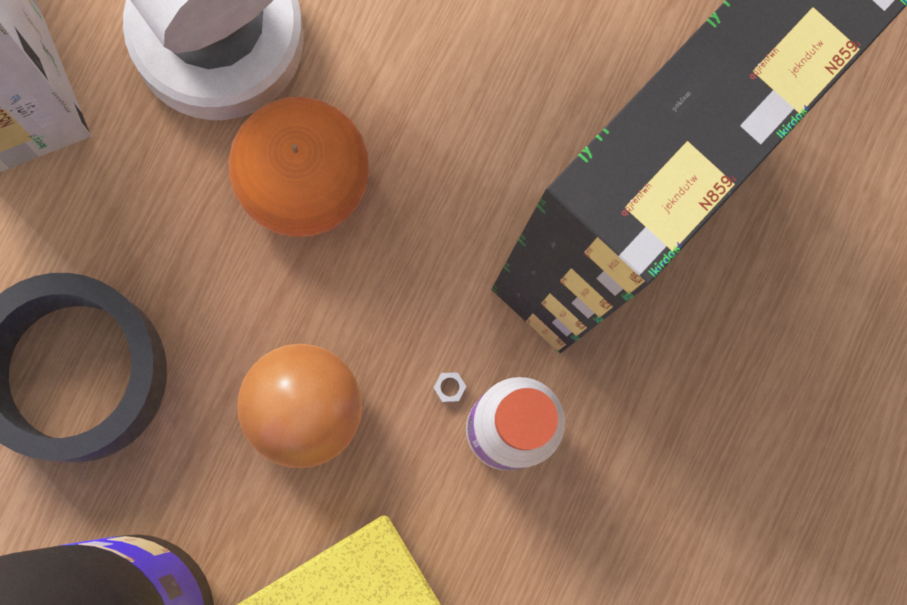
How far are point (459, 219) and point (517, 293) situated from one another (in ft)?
0.25

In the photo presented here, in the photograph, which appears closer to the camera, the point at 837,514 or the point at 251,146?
the point at 251,146

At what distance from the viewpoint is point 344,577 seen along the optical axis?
0.72m

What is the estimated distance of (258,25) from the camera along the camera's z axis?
0.75 m

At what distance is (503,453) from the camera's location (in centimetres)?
69.0

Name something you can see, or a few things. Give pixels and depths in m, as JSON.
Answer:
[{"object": "box", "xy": [679, 155], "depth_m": 0.533}]

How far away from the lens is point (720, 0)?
0.82 metres

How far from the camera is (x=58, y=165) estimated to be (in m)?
0.79

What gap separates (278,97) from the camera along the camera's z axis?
798mm

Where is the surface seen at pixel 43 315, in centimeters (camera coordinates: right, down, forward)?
(-23.0, 0.7, 77.1)

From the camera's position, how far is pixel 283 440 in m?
0.71

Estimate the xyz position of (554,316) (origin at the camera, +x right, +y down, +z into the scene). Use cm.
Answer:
(5.2, 0.7, 71.1)

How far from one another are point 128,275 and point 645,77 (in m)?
0.32

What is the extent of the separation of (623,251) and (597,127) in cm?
29.2

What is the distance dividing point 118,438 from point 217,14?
0.23m

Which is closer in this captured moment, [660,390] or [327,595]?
[327,595]

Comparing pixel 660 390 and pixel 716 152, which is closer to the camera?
pixel 716 152

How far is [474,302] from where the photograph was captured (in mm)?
787
